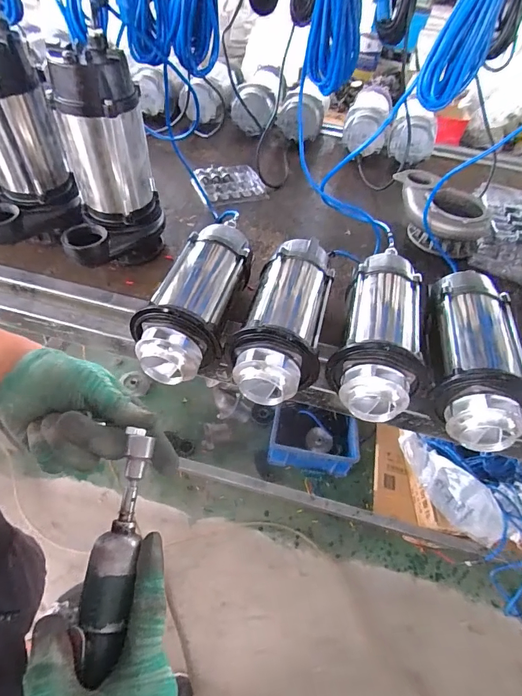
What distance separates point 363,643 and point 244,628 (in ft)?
1.093

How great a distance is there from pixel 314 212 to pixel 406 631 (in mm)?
1185

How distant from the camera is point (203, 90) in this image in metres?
1.138

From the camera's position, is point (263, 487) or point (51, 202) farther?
point (263, 487)

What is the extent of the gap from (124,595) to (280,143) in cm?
125.4

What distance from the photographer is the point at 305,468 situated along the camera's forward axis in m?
1.347

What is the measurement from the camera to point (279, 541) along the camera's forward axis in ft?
4.073

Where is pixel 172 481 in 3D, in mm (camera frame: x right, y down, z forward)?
(-294, 445, 1297)

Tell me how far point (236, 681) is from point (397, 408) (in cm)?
95.5

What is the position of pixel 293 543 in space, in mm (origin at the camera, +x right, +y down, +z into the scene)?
(105, 623, 1238)

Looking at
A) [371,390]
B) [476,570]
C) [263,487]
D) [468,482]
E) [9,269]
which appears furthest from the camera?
[476,570]

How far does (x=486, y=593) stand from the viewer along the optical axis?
121.0cm

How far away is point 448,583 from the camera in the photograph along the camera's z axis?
3.955 feet

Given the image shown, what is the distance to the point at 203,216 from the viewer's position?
0.942m

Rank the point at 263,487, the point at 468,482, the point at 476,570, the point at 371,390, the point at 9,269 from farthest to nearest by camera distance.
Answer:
1. the point at 476,570
2. the point at 263,487
3. the point at 468,482
4. the point at 9,269
5. the point at 371,390

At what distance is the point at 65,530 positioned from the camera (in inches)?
48.48

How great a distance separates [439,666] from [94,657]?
1145mm

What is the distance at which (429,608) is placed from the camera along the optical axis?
112.5 cm

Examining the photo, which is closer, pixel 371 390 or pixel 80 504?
pixel 371 390

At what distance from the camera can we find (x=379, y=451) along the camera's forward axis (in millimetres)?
1346

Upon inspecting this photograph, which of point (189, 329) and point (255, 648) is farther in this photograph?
point (255, 648)

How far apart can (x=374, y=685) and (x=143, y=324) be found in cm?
111.4

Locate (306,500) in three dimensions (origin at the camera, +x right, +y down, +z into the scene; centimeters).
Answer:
(13.2, 43.7, 111.7)
